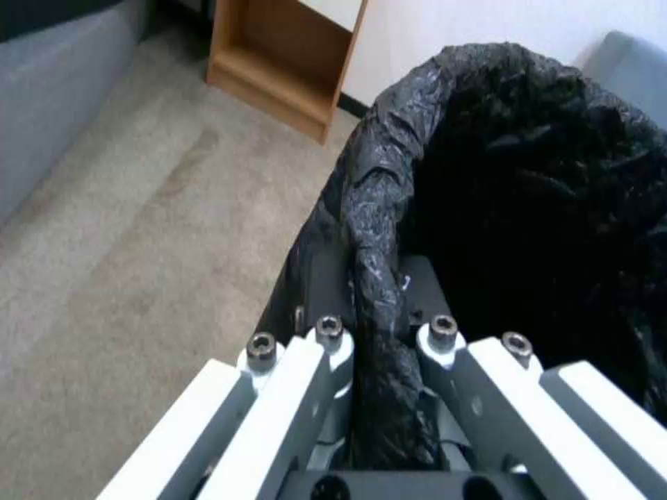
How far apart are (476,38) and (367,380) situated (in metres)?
1.374

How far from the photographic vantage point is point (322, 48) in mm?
1232

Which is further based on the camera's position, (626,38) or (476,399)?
(626,38)

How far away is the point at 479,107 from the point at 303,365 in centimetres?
13.9

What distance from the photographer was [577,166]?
19.4 centimetres

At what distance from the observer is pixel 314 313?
98 millimetres

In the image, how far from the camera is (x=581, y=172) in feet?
0.642

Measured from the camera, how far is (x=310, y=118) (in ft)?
3.524

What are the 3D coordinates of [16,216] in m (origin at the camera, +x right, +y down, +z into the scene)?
(-0.500, -0.038, 0.523)

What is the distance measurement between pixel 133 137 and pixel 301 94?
53.2 cm

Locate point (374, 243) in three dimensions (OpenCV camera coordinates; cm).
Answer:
(1.2, -0.1, 10.6)

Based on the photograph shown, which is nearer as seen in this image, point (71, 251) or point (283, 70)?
point (71, 251)

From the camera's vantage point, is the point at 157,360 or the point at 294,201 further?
the point at 294,201

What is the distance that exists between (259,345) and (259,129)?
972 millimetres

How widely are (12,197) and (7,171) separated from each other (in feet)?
0.116

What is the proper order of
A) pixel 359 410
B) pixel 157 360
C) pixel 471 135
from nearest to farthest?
pixel 359 410, pixel 471 135, pixel 157 360

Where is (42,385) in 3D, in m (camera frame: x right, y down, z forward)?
(-0.357, 0.124, 0.407)

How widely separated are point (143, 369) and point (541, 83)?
509 mm

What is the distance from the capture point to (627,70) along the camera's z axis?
110.7 cm

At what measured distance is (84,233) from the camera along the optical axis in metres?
0.554

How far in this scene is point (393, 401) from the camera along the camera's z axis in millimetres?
88

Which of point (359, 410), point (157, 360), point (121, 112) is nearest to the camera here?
point (359, 410)

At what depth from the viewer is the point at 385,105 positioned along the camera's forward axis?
13.9cm
